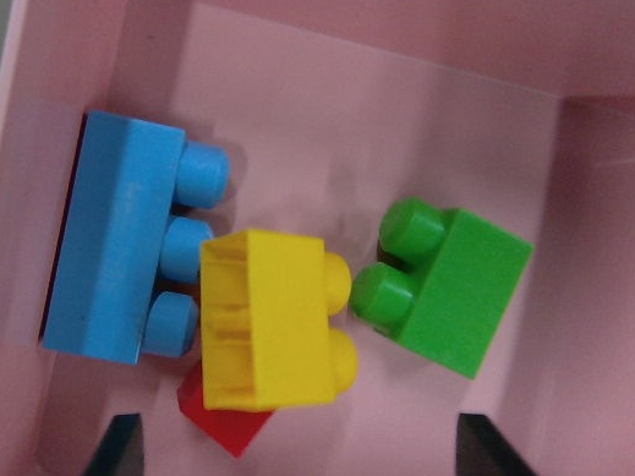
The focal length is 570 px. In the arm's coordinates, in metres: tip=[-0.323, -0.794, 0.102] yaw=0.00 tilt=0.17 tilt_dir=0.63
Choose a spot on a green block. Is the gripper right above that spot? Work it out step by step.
Green block: pixel (454, 286)
Spot straight below the gripper: (293, 405)
Gap right in the picture ~ 0.079 m
Gap up in the picture ~ 0.028 m
Picture right, in the arm's axes = (cos(yaw), sin(yaw)) = (cos(0.00), sin(0.00)) = (1.000, 0.000)
Picture up, in the arm's axes = (-sin(yaw), cos(yaw)) = (0.000, 1.000)
Move = gap right * picture right + gap up * picture up = 0.079 * (1.000, 0.000) + 0.028 * (0.000, 1.000) = (0.079, 0.028) m
Goal = tip + move = (-0.323, -0.794) + (0.079, 0.028) = (-0.244, -0.766) m
Length of the move = sqrt(0.079**2 + 0.028**2) = 0.084 m
Lined up (within 0.02 m)? 0.084 >= 0.02, so no
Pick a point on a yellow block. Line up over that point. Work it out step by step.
Yellow block: pixel (271, 318)
Spot straight below the gripper: (293, 405)
Gap right in the picture ~ -0.006 m
Gap up in the picture ~ 0.027 m
Picture right, in the arm's axes = (cos(yaw), sin(yaw)) = (cos(0.00), sin(0.00)) = (1.000, 0.000)
Picture up, in the arm's axes = (-sin(yaw), cos(yaw)) = (0.000, 1.000)
Move = gap right * picture right + gap up * picture up = -0.006 * (1.000, 0.000) + 0.027 * (0.000, 1.000) = (-0.006, 0.027) m
Goal = tip + move = (-0.323, -0.794) + (-0.006, 0.027) = (-0.329, -0.767) m
Length of the move = sqrt((-0.006)**2 + 0.027**2) = 0.028 m
Lined up before moving (within 0.02 m)? 0.028 >= 0.02, so no
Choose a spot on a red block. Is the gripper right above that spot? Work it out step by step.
Red block: pixel (228, 422)
Spot straight below the gripper: (293, 405)
Gap right in the picture ~ -0.017 m
Gap up in the picture ~ -0.025 m
Picture right, in the arm's axes = (cos(yaw), sin(yaw)) = (cos(0.00), sin(0.00)) = (1.000, 0.000)
Picture up, in the arm's axes = (-sin(yaw), cos(yaw)) = (0.000, 1.000)
Move = gap right * picture right + gap up * picture up = -0.017 * (1.000, 0.000) + (-0.025) * (0.000, 1.000) = (-0.017, -0.025) m
Goal = tip + move = (-0.323, -0.794) + (-0.017, -0.025) = (-0.340, -0.819) m
Length of the move = sqrt((-0.017)**2 + (-0.025)**2) = 0.030 m
Lined up (within 0.02 m)? 0.030 >= 0.02, so no
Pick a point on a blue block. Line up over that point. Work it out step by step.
Blue block: pixel (125, 250)
Spot straight below the gripper: (293, 405)
Gap right in the picture ~ -0.056 m
Gap up in the picture ~ 0.048 m
Picture right, in the arm's axes = (cos(yaw), sin(yaw)) = (cos(0.00), sin(0.00)) = (1.000, 0.000)
Picture up, in the arm's axes = (-sin(yaw), cos(yaw)) = (0.000, 1.000)
Move = gap right * picture right + gap up * picture up = -0.056 * (1.000, 0.000) + 0.048 * (0.000, 1.000) = (-0.056, 0.048) m
Goal = tip + move = (-0.323, -0.794) + (-0.056, 0.048) = (-0.379, -0.746) m
Length of the move = sqrt((-0.056)**2 + 0.048**2) = 0.074 m
Lined up before moving (within 0.02 m)? 0.074 >= 0.02, so no
